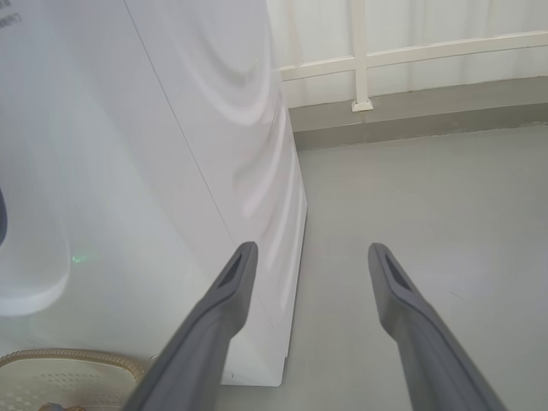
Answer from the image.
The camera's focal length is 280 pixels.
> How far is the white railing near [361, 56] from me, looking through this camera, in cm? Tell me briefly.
The camera is separated from the white railing near [361, 56] by 93.2 cm.
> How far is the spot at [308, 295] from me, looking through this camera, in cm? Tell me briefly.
The camera is separated from the spot at [308, 295] by 51.6 cm.
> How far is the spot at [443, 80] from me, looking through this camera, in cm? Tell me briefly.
The camera is separated from the spot at [443, 80] by 103.6 cm.
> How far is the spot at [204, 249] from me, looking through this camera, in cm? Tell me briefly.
The camera is separated from the spot at [204, 249] by 22.8 cm.
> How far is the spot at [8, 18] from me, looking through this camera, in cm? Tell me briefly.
The camera is separated from the spot at [8, 18] by 13.8 cm.
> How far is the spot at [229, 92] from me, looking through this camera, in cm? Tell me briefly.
The camera is separated from the spot at [229, 92] by 30.4 cm.
